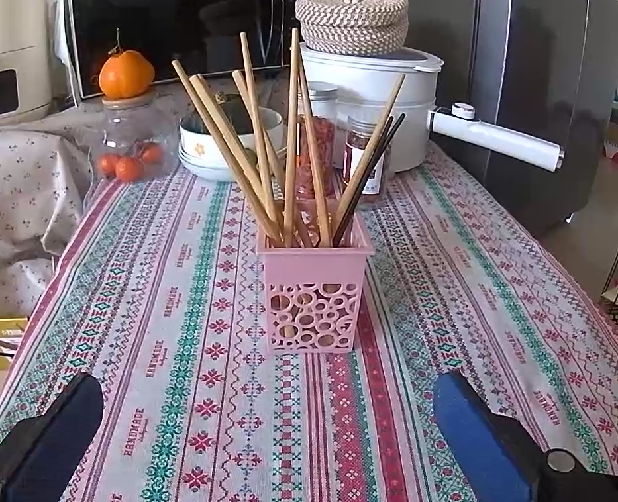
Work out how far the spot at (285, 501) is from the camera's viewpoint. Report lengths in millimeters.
Roughly 216 millimeters

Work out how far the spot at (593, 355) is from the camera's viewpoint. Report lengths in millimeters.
Roughly 308 millimeters

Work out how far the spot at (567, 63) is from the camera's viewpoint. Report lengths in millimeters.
Roughly 726 millimeters

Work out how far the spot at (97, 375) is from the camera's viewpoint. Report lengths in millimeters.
Roughly 283 millimeters

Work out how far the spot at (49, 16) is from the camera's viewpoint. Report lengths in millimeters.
Roughly 552 millimeters

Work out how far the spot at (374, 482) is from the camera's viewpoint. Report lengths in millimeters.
Roughly 228 millimeters

